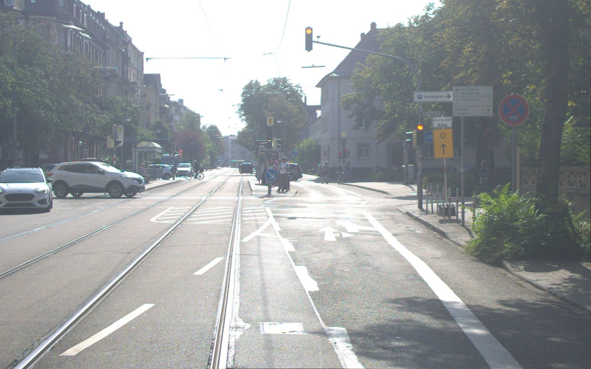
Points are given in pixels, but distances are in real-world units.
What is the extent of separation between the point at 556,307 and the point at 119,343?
5525 mm

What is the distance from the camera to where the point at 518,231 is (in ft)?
59.3

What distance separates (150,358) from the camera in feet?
26.7

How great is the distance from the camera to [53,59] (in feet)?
261

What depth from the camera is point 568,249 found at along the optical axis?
56.2 feet

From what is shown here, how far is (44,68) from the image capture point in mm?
75406

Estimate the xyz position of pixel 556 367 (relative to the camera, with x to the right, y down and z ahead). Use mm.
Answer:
(2096, 1478, 8400)

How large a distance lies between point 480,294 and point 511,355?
445 cm

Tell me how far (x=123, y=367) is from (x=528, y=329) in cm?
441

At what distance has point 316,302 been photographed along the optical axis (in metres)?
11.9

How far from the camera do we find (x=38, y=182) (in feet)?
113

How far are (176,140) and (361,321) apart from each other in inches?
2756

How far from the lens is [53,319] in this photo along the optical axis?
1030 cm

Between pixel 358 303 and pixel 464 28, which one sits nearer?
pixel 358 303

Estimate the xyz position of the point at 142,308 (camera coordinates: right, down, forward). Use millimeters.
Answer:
(-1578, 1331, 11066)

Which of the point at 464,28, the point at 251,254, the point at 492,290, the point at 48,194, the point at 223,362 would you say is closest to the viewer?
the point at 223,362

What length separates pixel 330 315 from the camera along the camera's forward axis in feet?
35.8

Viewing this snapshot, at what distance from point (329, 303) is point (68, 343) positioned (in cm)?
364

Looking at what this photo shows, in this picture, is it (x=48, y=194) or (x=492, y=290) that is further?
(x=48, y=194)

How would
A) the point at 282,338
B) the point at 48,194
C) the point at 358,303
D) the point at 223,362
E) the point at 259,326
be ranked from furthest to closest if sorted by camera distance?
the point at 48,194, the point at 358,303, the point at 259,326, the point at 282,338, the point at 223,362

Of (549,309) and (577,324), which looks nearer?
(577,324)

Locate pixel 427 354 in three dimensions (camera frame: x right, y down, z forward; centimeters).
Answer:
(112, 144, 880)

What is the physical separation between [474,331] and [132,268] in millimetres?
6363
